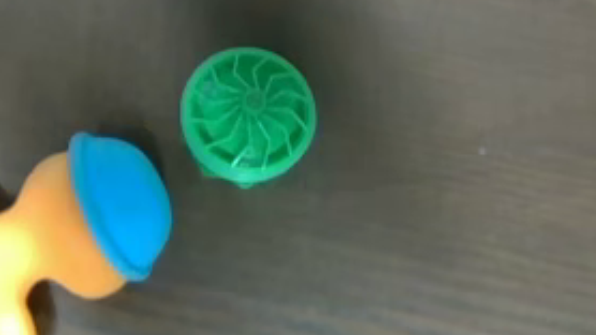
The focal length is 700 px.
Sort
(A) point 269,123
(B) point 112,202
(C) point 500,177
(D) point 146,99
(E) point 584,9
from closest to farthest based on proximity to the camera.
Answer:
(B) point 112,202 < (A) point 269,123 < (D) point 146,99 < (C) point 500,177 < (E) point 584,9

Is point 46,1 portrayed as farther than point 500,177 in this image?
No

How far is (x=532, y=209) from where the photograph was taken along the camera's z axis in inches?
12.04

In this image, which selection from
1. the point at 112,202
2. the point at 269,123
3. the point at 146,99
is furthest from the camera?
the point at 146,99

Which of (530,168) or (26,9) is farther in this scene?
(530,168)

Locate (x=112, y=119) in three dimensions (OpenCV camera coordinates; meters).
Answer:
(-0.075, -0.020, 0.277)

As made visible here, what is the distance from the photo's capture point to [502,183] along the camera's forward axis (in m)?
0.31

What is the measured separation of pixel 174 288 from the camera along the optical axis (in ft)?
0.88

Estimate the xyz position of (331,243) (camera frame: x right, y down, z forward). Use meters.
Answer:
(0.013, 0.030, 0.285)

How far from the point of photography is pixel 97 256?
0.766 ft

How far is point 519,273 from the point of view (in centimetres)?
29.8

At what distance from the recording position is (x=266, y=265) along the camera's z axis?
0.910ft

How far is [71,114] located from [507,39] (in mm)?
196

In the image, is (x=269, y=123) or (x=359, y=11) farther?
(x=359, y=11)

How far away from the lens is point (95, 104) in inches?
10.91

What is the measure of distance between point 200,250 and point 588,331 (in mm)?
166

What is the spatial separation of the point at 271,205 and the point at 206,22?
8.3cm

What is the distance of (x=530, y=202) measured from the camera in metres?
0.31

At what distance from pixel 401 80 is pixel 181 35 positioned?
0.321 ft

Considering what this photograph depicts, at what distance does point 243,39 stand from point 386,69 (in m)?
0.06

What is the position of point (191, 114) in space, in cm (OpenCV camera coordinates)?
(-4.0, -2.0, 25.8)

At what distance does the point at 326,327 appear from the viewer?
277 mm
